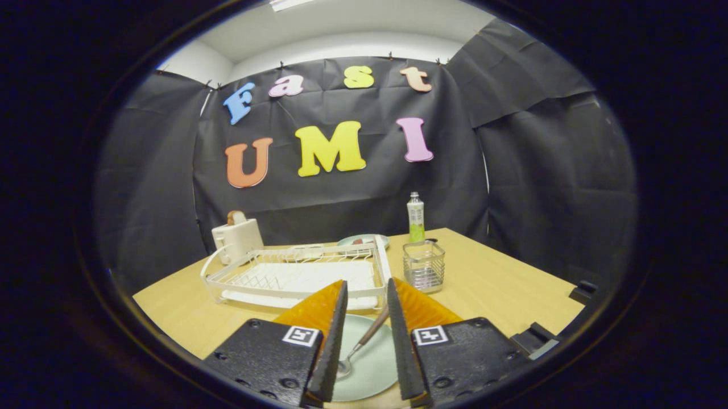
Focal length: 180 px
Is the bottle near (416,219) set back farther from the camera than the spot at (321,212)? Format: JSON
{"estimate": false}
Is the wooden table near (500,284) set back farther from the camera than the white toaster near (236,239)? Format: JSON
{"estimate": false}
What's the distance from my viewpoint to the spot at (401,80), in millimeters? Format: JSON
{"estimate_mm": 859}
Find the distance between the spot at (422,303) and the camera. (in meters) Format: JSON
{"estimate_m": 0.098}
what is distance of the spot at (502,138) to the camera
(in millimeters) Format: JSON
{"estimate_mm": 702}
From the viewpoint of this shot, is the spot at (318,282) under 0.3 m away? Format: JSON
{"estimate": false}
